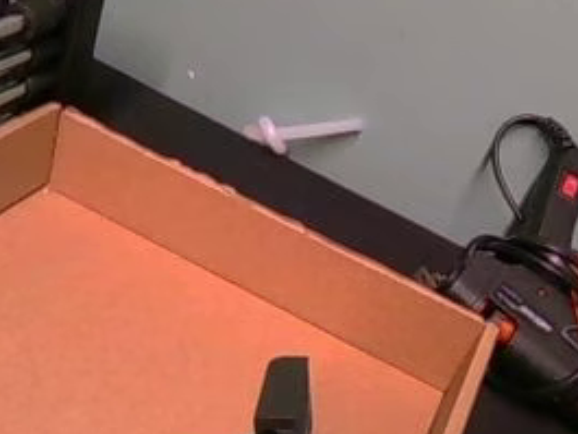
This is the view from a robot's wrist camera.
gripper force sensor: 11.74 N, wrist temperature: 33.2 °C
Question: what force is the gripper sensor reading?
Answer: the gripper force sensor reads 11.74 N.

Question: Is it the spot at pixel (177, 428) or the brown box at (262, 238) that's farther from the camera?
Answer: the brown box at (262, 238)

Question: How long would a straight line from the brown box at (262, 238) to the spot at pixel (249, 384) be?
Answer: 5.9cm

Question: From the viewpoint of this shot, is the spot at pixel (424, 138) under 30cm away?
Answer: no

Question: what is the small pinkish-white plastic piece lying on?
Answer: it's lying on the flat grey surface, by its black edge.

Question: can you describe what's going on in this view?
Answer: an open, empty-looking cardboard box fills the lower left, with a dark gripper tip poking in at the bottom. behind it is a grey surface with a black edge and a small pale plastic piece on it. on the right there's some black equipment with cables and red-orange parts.

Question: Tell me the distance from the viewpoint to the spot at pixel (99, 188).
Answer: 37.9cm

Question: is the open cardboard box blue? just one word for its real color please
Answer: brown

